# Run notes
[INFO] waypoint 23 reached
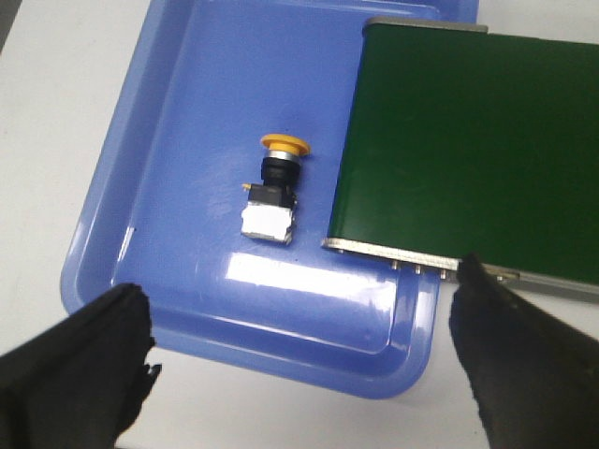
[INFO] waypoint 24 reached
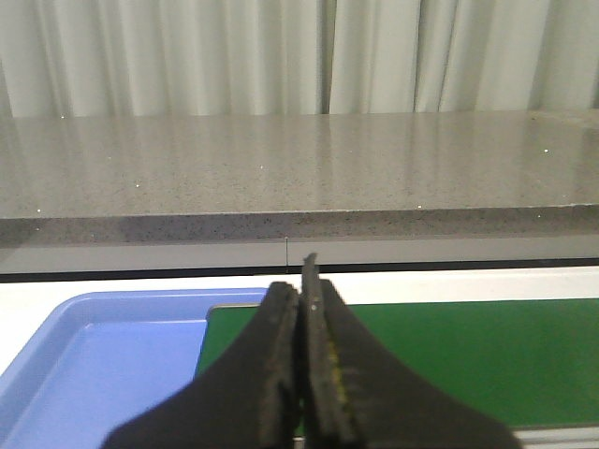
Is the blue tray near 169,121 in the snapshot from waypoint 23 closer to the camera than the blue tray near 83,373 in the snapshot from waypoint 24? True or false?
True

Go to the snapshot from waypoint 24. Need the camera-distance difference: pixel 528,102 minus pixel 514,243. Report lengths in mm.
582 mm

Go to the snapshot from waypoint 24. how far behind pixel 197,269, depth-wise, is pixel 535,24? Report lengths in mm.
510 mm

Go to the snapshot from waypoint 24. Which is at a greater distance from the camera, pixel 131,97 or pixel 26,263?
Pixel 131,97

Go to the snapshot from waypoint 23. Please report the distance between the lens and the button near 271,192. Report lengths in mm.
324 mm

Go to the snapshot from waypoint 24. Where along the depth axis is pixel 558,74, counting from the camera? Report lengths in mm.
1245 mm

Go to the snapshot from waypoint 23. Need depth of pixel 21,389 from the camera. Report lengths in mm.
63 mm

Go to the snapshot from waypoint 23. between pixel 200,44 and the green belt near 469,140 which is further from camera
Pixel 200,44

